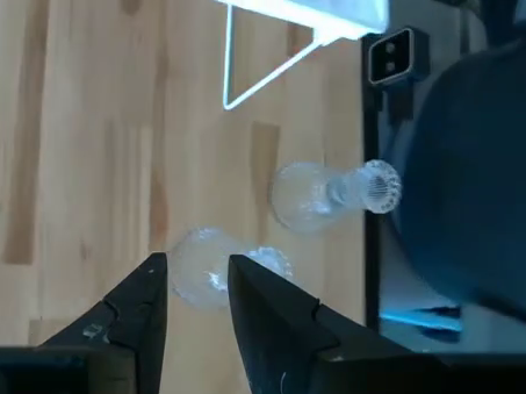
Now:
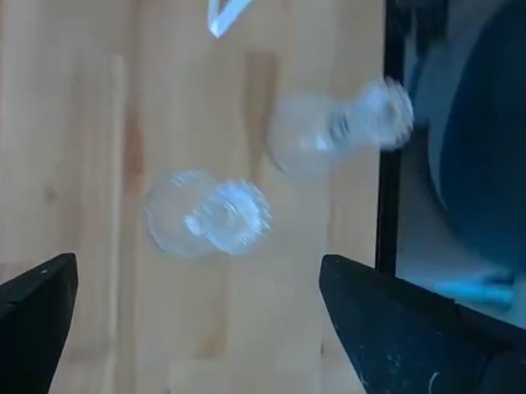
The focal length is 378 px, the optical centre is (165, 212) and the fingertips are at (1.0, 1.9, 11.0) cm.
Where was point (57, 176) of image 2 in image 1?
[91, 234]
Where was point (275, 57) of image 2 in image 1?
[277, 128]
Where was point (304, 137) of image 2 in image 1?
[304, 199]
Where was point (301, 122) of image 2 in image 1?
[301, 186]
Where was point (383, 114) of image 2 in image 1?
[374, 185]
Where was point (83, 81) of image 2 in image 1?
[114, 148]
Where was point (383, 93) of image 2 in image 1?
[376, 170]
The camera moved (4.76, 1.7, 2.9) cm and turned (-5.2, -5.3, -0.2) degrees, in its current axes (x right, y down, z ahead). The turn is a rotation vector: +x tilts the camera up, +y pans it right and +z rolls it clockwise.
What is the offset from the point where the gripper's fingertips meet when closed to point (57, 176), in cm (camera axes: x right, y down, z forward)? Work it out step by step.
In image 1: (91, 234)
Lens distortion: small
Without the rotation = (91, 234) rotated by (5.2, 5.3, 0.2) degrees = (127, 199)
Disparity in x = 127 − 57 = 70 px
Pixels from centre = 127 − 165 = -38 px
Depth = (focal length × move right − pixels from centre × move ahead) ÷ disparity = (378 × 4.76 − (-38) × 2.9) ÷ 70 = (1799.28 − (-110.2)) ÷ 70 = 1909.48 ÷ 70 = 27.3 cm
Right of the camera = (x − centre x) × depth ÷ focal length = (57 − 165) × 27.3 ÷ 378 = -7.8 cm
Down from the camera = (y − centre y) × depth ÷ focal length = (176 − 212) × 27.3 ÷ 378 = -2.6 cm
From the fingertips = (right, down, depth) − fingertips = (-7.8, -2.6, 27.3) − (1.0, 1.9, 11.0) = (-8.8, -4.5, 16.3) cm
If I closed now, would that point be between the fingertips? no
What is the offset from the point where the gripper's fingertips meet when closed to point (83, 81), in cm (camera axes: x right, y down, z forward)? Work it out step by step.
In image 1: (114, 148)
Lens distortion: small
Without the rotation = (114, 148) rotated by (5.2, 5.3, 0.2) degrees = (149, 113)
Disparity in x = 149 − 83 = 66 px
Pixels from centre = 149 − 165 = -16 px
Depth = (focal length × move right − pixels from centre × move ahead) ÷ disparity = (378 × 4.76 − (-16) × 2.9) ÷ 66 = (1799.28 − (-46.4)) ÷ 66 = 1845.68 ÷ 66 = 28.0 cm
Right of the camera = (x − centre x) × depth ÷ focal length = (83 − 165) × 28.0 ÷ 378 = -6.1 cm
Down from the camera = (y − centre y) × depth ÷ focal length = (81 − 212) × 28.0 ÷ 378 = -9.7 cm
From the fingertips = (right, down, depth) − fingertips = (-6.1, -9.7, 28.0) − (1.0, 1.9, 11.0) = (-7.1, -11.6, 17.0) cm
If I closed now, would that point be between the fingertips? no
